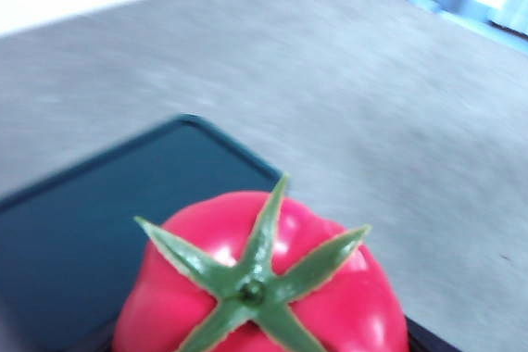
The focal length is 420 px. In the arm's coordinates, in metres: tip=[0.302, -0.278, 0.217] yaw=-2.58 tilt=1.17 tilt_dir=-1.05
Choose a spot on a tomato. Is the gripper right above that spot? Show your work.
Tomato: at (259, 324)
Going straight down, the gripper lands at: (265, 323)
Offset right in the picture ≈ -0.003 m
Offset up in the picture ≈ -0.015 m
Picture right, in the arm's axes = (cos(yaw), sin(yaw)) = (cos(-2.58), sin(-2.58)) = (-0.846, -0.533)
Picture up, in the arm's axes = (-sin(yaw), cos(yaw)) = (0.533, -0.846)
Move = offset right × picture right + offset up × picture up = -0.003 × (-0.846, -0.533) + (-0.015) × (0.533, -0.846) = (-0.005, 0.014) m
Target = tip + move = (0.302, -0.278) + (-0.005, 0.014) = (0.297, -0.264) m
Distance to move = √((-0.005)² + 0.014²) = 0.015 m
Lined up (within 0.02 m)? 0.015 < 0.02, so yes
